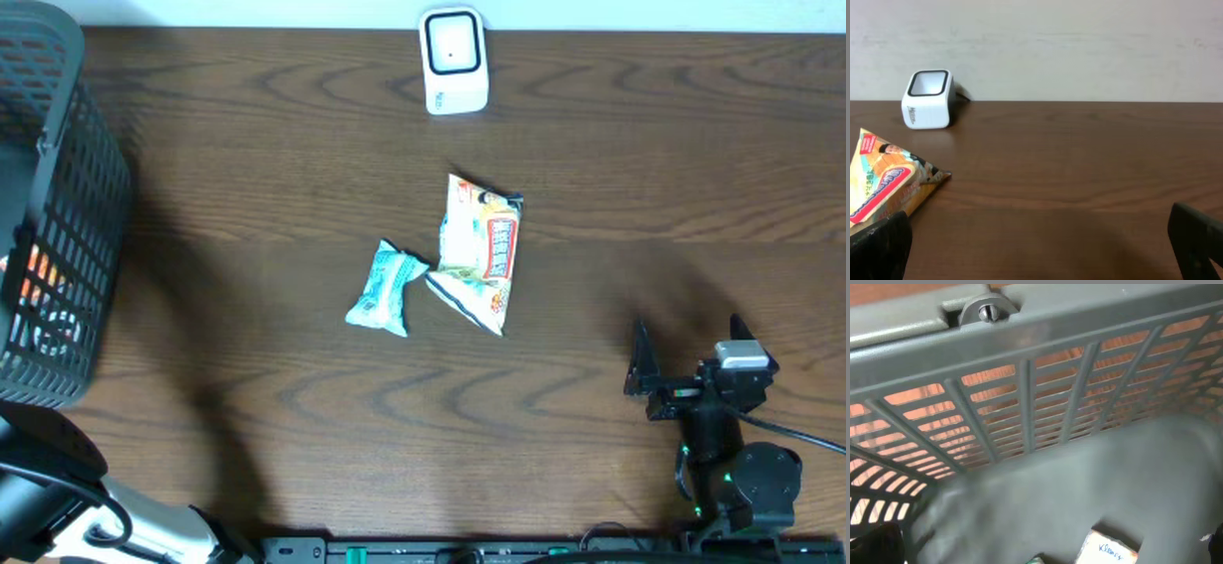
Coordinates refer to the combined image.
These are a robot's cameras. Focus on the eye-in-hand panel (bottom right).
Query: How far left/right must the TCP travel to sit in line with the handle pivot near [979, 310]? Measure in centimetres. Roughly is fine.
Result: left: 3
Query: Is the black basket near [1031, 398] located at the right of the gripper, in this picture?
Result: no
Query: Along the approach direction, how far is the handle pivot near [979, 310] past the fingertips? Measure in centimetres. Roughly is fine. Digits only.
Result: 6
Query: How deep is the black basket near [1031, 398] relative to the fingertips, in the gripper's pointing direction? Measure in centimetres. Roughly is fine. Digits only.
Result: 12
